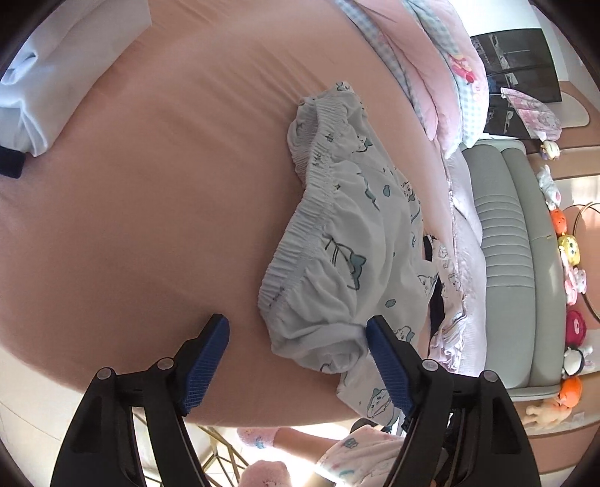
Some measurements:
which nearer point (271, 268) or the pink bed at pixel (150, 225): The pink bed at pixel (150, 225)
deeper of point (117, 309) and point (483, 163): Point (483, 163)
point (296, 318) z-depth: 12 cm
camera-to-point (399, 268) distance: 19 cm
